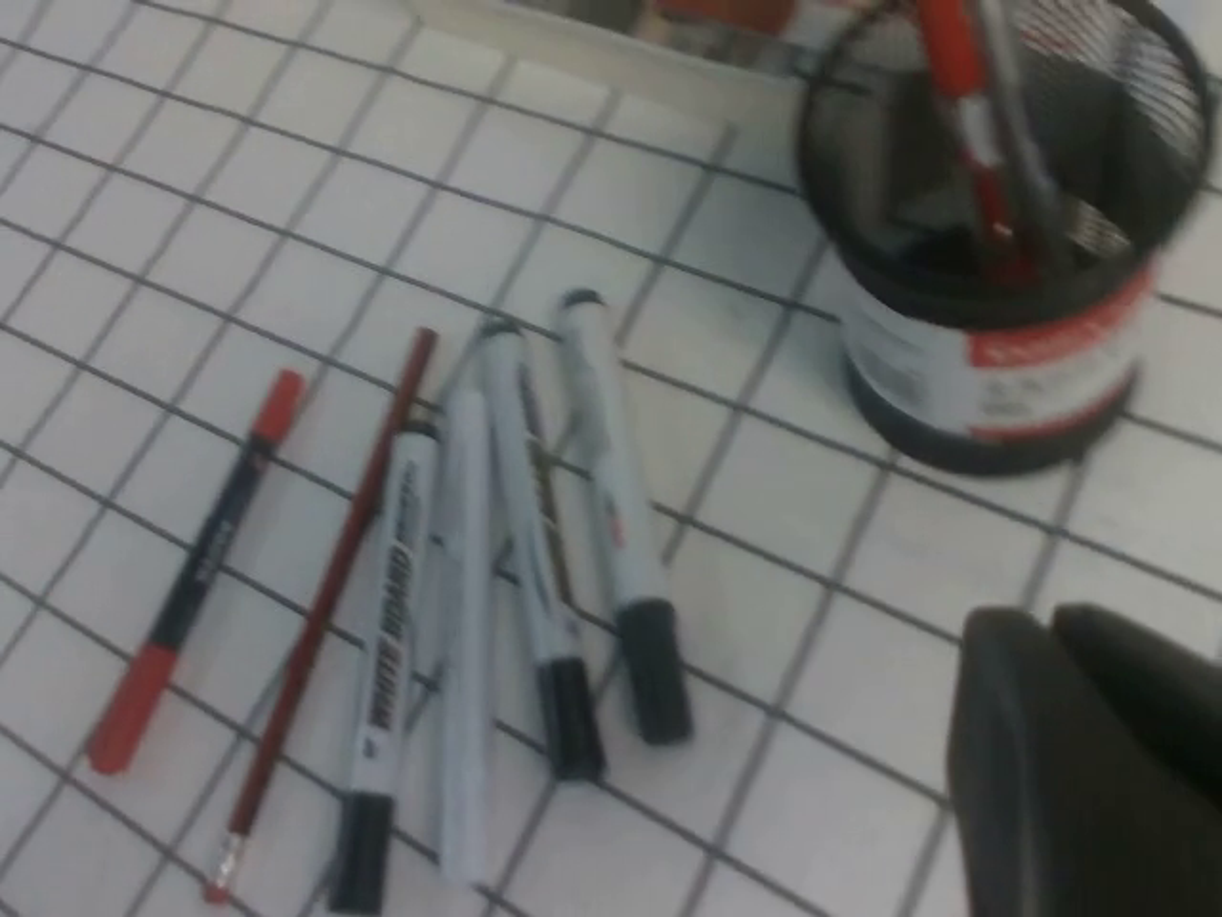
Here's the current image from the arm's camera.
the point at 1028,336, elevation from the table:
2.9 in.
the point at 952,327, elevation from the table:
3.1 in.
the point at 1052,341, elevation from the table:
2.7 in.
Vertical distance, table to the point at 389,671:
0.7 in.
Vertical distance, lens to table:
13.0 in.
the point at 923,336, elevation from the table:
2.7 in.
